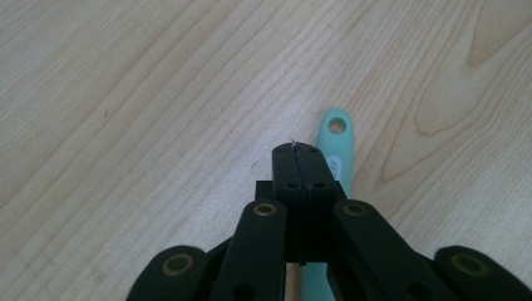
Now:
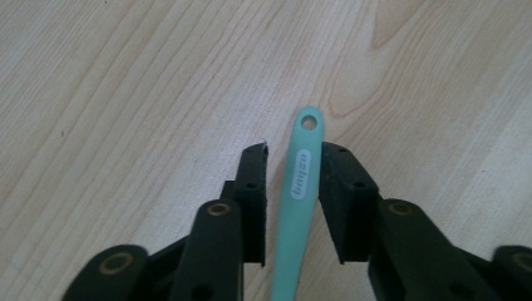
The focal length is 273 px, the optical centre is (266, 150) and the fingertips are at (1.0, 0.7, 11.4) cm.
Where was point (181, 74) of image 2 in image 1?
[249, 66]
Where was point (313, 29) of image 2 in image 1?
[401, 37]
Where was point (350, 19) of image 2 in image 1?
[445, 31]
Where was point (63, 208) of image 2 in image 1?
[91, 198]
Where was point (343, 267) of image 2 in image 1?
out of view
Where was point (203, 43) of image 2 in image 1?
[279, 36]
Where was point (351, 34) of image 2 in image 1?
[445, 47]
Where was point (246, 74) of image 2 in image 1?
[323, 75]
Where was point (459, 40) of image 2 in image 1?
out of view
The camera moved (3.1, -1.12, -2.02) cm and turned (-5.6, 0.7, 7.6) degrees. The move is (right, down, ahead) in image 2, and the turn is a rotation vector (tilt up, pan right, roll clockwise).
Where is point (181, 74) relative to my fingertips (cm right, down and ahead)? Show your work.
In image 1: (249, 66)
Lens distortion: small
Without the rotation = (249, 66) rotated by (5.6, -0.7, -7.6) degrees = (232, 39)
Parallax in x = 232 - 181 = 51 px
Pixels from centre = 232 - 266 = -34 px
Depth = (focal length × move right - pixels from centre × move ahead) / parallax = (273 × 3.1 - (-34) × (-2.02)) / 51 = (846.3 - 68.68) / 51 = 777.62 / 51 = 15.2 cm
Right of the camera = (x - centre x) × depth / focal length = (181 - 266) × 15.2 / 273 = -4.7 cm
Down from the camera = (y - centre y) × depth / focal length = (74 - 150) × 15.2 / 273 = -4.2 cm
From the fingertips = (right, down, depth) - fingertips = (-4.7, -4.2, 15.2) - (1.0, 0.7, 11.4) = (-5.7, -4.9, 3.8) cm
Would the fingertips close on that exact spot? no
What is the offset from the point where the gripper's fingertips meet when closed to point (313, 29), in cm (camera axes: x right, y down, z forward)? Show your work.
In image 1: (401, 37)
Lens distortion: small
Without the rotation = (401, 37) rotated by (5.6, -0.7, -7.6) degrees = (385, -13)
Parallax in x = 385 - 313 = 72 px
Pixels from centre = 385 - 266 = 119 px
Depth = (focal length × move right - pixels from centre × move ahead) / parallax = (273 × 3.1 - 119 × (-2.02)) / 72 = (846.3 - (-240.38)) / 72 = 1086.68 / 72 = 15.1 cm
Right of the camera = (x - centre x) × depth / focal length = (313 - 266) × 15.1 / 273 = 2.6 cm
Down from the camera = (y - centre y) × depth / focal length = (29 - 150) × 15.1 / 273 = -6.7 cm
From the fingertips = (right, down, depth) - fingertips = (2.6, -6.7, 15.1) - (1.0, 0.7, 11.4) = (1.6, -7.4, 3.7) cm
Would the fingertips close on that exact spot? no
